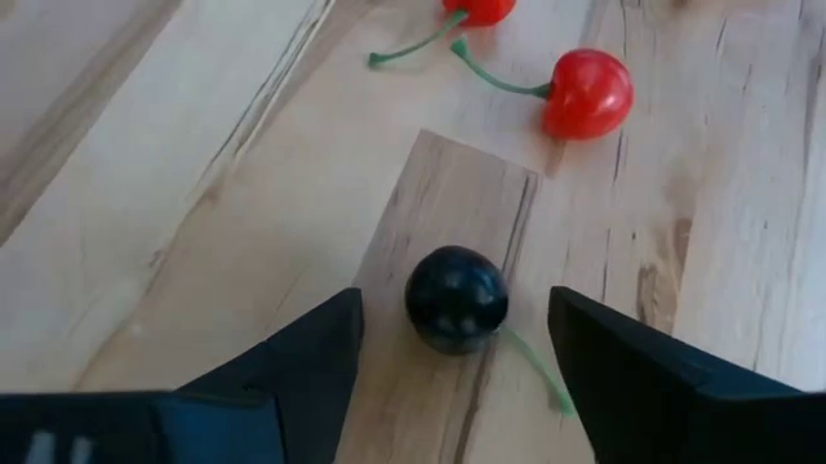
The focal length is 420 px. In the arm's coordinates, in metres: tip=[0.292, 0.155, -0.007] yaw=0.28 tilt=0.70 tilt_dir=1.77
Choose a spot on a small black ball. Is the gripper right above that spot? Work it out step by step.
Small black ball: pixel (457, 290)
Where the gripper would land: (461, 304)
Error right in the picture: about -0.003 m
Error up in the picture: about 0.001 m
Picture right, in the arm's axes = (cos(yaw), sin(yaw)) = (cos(0.28), sin(0.28)) = (0.961, 0.276)
Picture up, in the arm's axes = (-sin(yaw), cos(yaw)) = (-0.276, 0.961)
Move = error right * picture right + error up * picture up = -0.003 * (0.961, 0.276) + 0.001 * (-0.276, 0.961) = (-0.003, 0.000) m
Target = tip + move = (0.292, 0.155) + (-0.003, 0.000) = (0.289, 0.155) m
Length of the move = sqrt((-0.003)^2 + 0.000^2) = 0.003 m
Lined up (within 0.02 m)? 0.003 < 0.02, so yes
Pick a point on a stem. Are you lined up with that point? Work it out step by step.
Stem: pixel (454, 21)
Where the gripper would land: (461, 304)
Error right in the picture: about 0.000 m
Error up in the picture: about 0.091 m
Picture right, in the arm's axes = (cos(yaw), sin(yaw)) = (cos(0.28), sin(0.28)) = (0.961, 0.276)
Picture up, in the arm's axes = (-sin(yaw), cos(yaw)) = (-0.276, 0.961)
Move = error right * picture right + error up * picture up = 0.000 * (0.961, 0.276) + 0.091 * (-0.276, 0.961) = (-0.025, 0.087) m
Target = tip + move = (0.292, 0.155) + (-0.025, 0.087) = (0.267, 0.242) m
Length of the move = sqrt((-0.025)^2 + 0.087^2) = 0.091 m
Lined up (within 0.02 m)? 0.091 >= 0.02, so no
